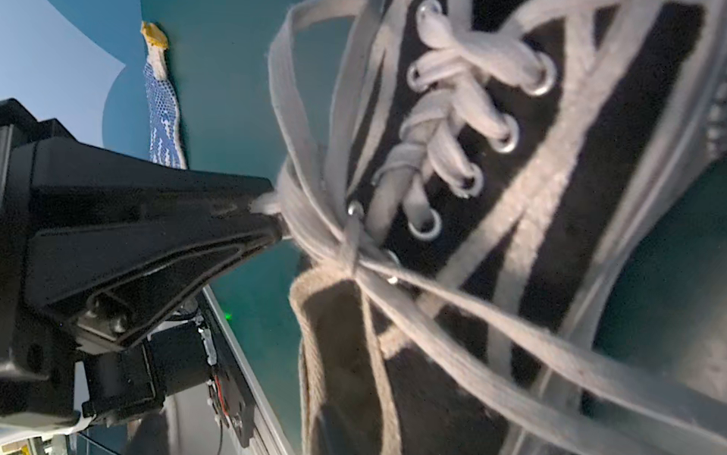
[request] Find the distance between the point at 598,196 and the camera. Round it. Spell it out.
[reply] Thirteen centimetres.
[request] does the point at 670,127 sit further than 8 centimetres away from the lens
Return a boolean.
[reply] True
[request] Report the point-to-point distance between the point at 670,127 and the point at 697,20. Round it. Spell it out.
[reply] Two centimetres.
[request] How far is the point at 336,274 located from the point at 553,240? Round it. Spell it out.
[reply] Six centimetres.
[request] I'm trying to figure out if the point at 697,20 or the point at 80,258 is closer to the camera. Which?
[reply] The point at 697,20.
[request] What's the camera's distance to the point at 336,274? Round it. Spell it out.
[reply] Seventeen centimetres.
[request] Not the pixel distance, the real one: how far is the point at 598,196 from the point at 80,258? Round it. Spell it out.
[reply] Thirteen centimetres.
